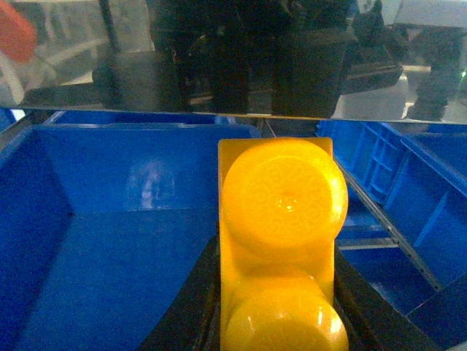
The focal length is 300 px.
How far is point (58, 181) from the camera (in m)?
0.487
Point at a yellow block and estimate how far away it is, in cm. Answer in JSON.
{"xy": [281, 241], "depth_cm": 6.6}
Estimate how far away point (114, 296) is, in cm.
41.9
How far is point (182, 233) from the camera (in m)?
0.514
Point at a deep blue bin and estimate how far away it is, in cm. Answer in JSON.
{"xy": [110, 257], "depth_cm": 46.9}
